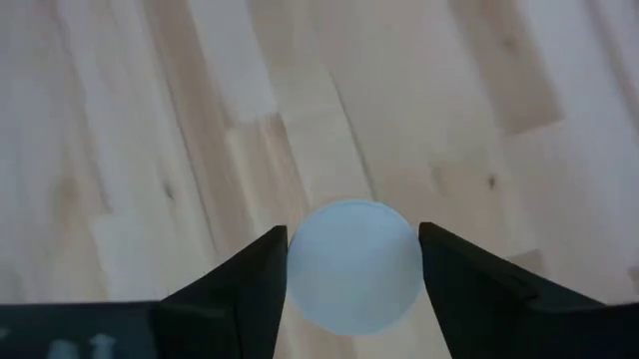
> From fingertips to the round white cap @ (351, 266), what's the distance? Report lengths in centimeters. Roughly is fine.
I estimate 1 centimeter.
